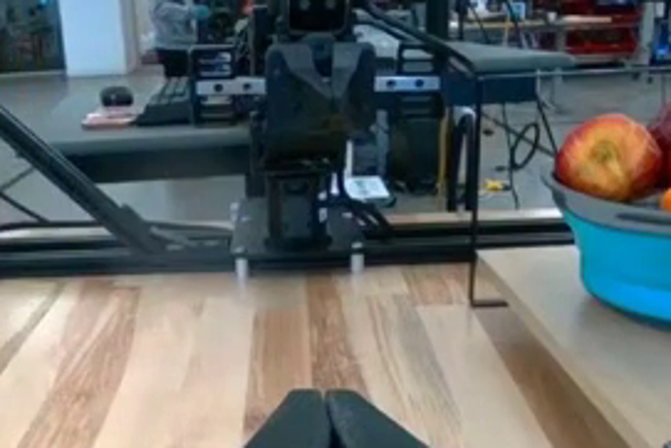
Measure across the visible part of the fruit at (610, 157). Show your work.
True size ≈ 5.9 cm
Opposite edges: (568, 136), (655, 180)
Size in the image = √((655 − 568)² + (180 − 136)²) = 97 px
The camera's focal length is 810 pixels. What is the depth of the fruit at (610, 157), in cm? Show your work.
Depth = focal length × true size ÷ size in the image = 810 × 5.9 ÷ 97 = 49.3 cm
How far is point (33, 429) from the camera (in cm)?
49.1
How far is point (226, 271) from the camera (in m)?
0.753
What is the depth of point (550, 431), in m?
0.459
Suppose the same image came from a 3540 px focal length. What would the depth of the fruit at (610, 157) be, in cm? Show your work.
Depth = focal length × true size ÷ size in the image = 3540 × 5.9 ÷ 97 = 215.3 cm
